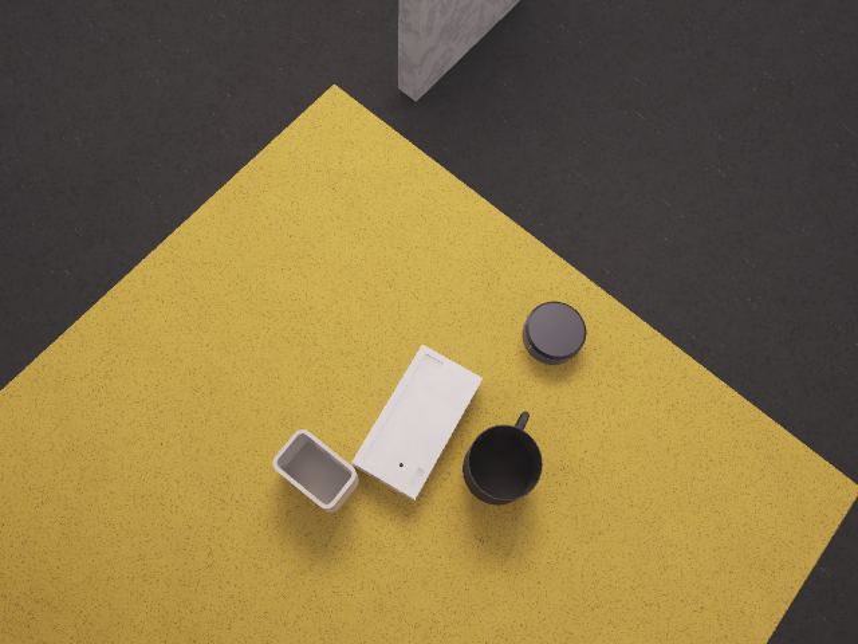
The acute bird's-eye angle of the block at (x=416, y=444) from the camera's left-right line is 60 degrees.
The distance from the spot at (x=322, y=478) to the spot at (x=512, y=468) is 251 mm.
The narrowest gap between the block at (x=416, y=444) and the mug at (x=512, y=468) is 29 mm.
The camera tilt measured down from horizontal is 71 degrees.
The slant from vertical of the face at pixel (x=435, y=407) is 90 degrees.
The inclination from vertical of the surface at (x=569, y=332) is 90 degrees.
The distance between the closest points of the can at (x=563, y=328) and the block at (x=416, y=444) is 82 mm.
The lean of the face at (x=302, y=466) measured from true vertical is 90 degrees.
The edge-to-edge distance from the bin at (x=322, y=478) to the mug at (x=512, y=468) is 138 mm.
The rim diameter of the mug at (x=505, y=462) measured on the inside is 90 mm.
